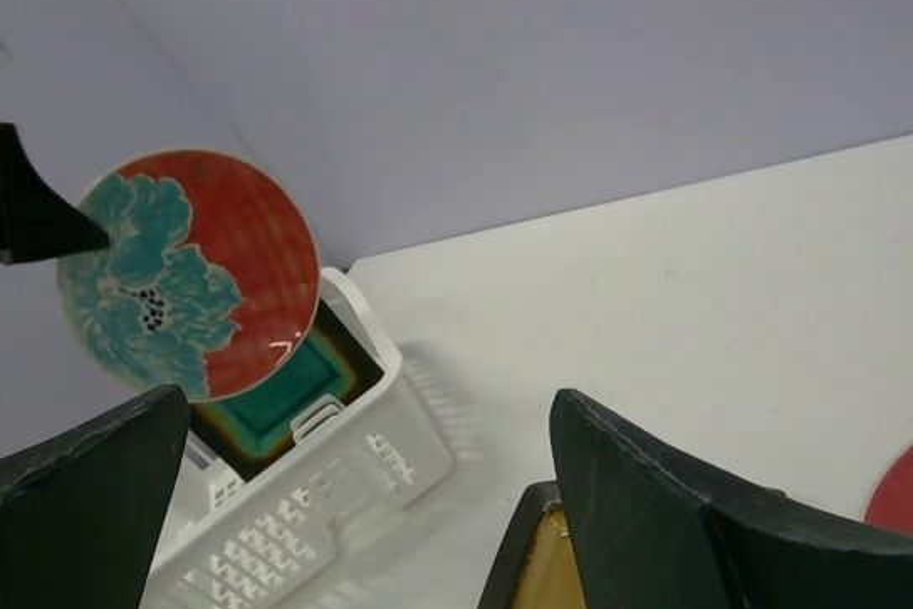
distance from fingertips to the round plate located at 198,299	0.431 m.
